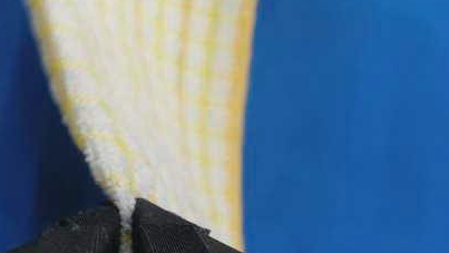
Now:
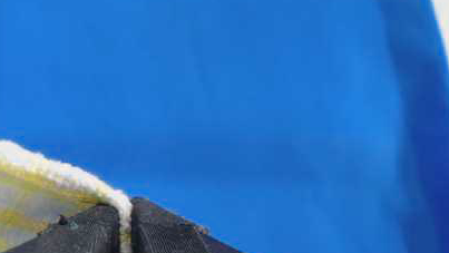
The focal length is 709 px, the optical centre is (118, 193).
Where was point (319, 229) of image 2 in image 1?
out of view
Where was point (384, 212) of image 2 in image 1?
out of view
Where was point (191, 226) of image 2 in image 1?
on the gripper
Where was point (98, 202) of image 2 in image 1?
moved
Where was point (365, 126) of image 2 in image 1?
out of view
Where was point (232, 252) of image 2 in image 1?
on the gripper
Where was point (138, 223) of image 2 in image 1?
on the gripper
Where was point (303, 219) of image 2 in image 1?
out of view
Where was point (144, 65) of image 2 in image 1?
out of view
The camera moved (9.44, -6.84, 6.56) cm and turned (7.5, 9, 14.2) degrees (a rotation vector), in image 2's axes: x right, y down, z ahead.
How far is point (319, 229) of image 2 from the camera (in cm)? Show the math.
In image 1: out of view, so can't triangulate
Depth ≈ 32.7 cm
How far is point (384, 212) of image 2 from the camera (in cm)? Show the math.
In image 1: out of view, so can't triangulate
Depth ≈ 33.9 cm
